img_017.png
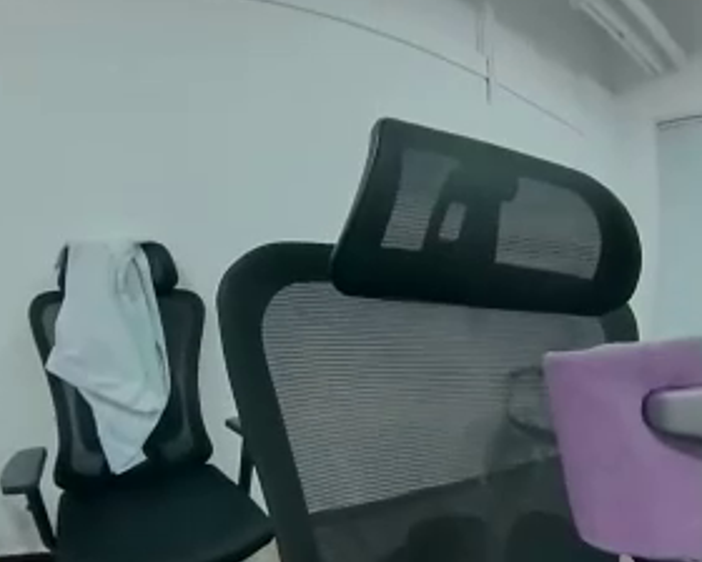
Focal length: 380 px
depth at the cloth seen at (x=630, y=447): 19.0 centimetres
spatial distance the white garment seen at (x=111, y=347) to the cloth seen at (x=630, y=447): 111.1 centimetres
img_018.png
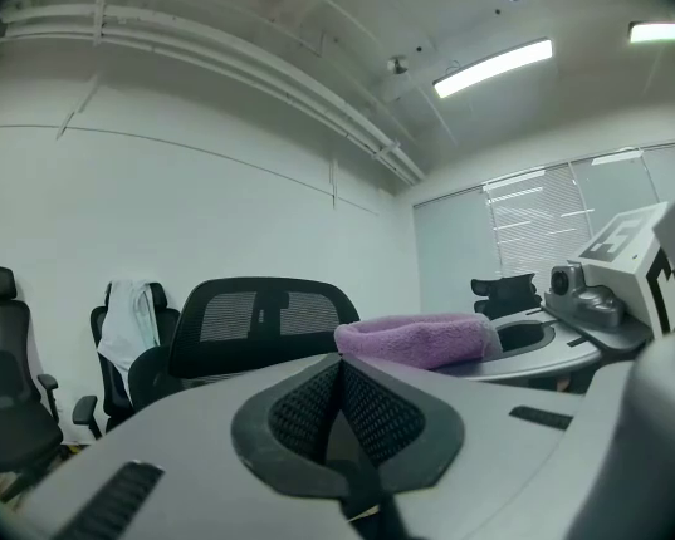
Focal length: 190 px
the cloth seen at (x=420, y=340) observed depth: 10.1 centimetres
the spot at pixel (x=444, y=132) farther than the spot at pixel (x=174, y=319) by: 129.4 centimetres
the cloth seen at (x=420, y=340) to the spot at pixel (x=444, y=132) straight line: 328.8 centimetres
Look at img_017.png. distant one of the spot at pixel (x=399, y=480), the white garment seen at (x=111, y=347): the white garment seen at (x=111, y=347)
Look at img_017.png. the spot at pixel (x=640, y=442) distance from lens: 18.6 centimetres
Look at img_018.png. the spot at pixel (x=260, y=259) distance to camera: 134.0 centimetres
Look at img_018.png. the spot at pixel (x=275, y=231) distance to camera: 144.2 centimetres
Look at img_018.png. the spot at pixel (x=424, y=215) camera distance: 248.8 centimetres
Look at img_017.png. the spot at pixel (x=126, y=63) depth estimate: 113.2 centimetres
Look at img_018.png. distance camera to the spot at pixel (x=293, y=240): 154.7 centimetres
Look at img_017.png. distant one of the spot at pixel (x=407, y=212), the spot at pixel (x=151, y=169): the spot at pixel (x=151, y=169)
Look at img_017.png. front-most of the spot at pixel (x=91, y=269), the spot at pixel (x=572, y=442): the spot at pixel (x=572, y=442)
